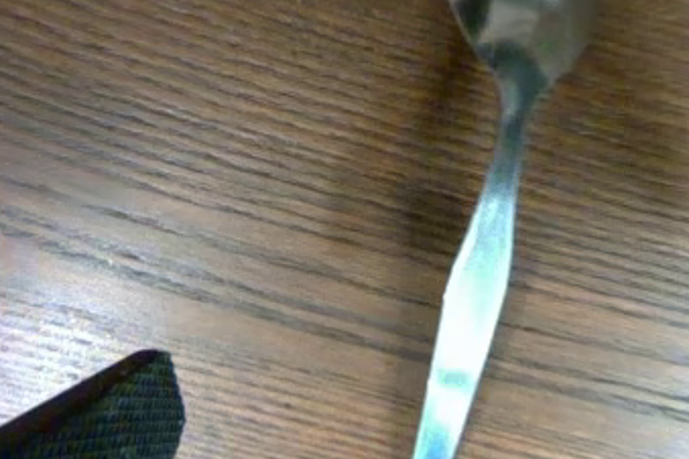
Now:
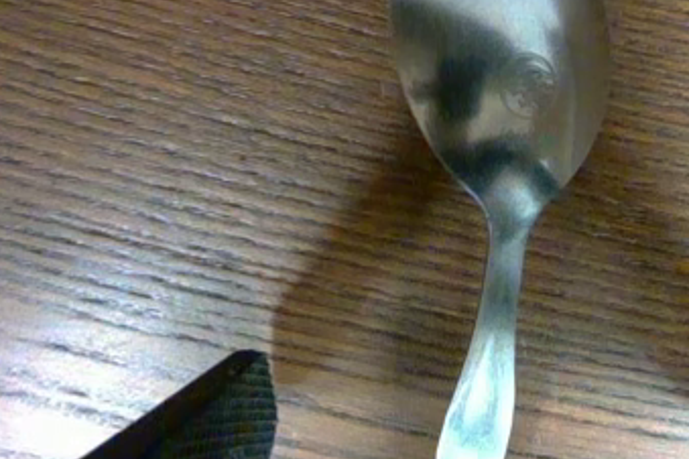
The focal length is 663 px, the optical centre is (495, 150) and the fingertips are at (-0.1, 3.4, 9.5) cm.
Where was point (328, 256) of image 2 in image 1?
[360, 143]
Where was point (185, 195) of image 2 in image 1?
[242, 83]
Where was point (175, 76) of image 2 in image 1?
out of view
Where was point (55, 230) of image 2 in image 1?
[127, 109]
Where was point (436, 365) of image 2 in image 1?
[441, 242]
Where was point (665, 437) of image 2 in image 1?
[632, 314]
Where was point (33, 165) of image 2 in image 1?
[114, 51]
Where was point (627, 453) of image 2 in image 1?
[599, 328]
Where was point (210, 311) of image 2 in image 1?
[254, 187]
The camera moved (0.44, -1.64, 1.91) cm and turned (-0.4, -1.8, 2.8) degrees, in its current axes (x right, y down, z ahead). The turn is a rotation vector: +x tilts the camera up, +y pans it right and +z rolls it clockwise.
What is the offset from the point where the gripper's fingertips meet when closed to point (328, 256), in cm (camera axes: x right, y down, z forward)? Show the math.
In image 1: (360, 143)
Lens distortion: small
With the camera's turn undone = (360, 143) rotated by (0.4, 1.8, -2.8) degrees = (381, 144)
Disparity in y = 144 - 256 = -112 px
Pixels from centre = 144 - 150 = -6 px
Depth = (focal length * move down - pixels from centre * move ahead) / disparity = (663 * (-1.64) - (-6) * 1.91) / (-112) = (-1087.32 - (-11.46)) / (-112) = -1075.86 / (-112) = 9.6 cm
Right of the camera = (x - centre x) * depth / focal length = (328 - 495) * 9.6 / 663 = -2.4 cm
Down from the camera = (y - centre y) * depth / focal length = (256 - 150) * 9.6 / 663 = 1.5 cm
From the fingertips = (right, down, depth) - fingertips = (-2.4, 1.5, 9.6) - (-0.1, 3.4, 9.5) = (-2.3, -1.9, 0.1) cm
Between the fingers? maybe
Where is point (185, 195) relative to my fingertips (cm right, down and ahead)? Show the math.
In image 1: (242, 83)
Lens distortion: small
With the camera's turn undone = (242, 83) rotated by (0.4, 1.8, -2.8) degrees = (262, 91)
Disparity in y = 91 - 195 = -104 px
Pixels from centre = 91 - 150 = -59 px
Depth = (focal length * move down - pixels from centre * move ahead) / disparity = (663 * (-1.64) - (-59) * 1.91) / (-104) = (-1087.32 - (-112.69)) / (-104) = -974.63 / (-104) = 9.4 cm
Right of the camera = (x - centre x) * depth / focal length = (185 - 495) * 9.4 / 663 = -4.4 cm
Down from the camera = (y - centre y) * depth / focal length = (195 - 150) * 9.4 / 663 = 0.6 cm
From the fingertips = (right, down, depth) - fingertips = (-4.4, 0.6, 9.4) - (-0.1, 3.4, 9.5) = (-4.3, -2.8, -0.1) cm
Between the fingers? no
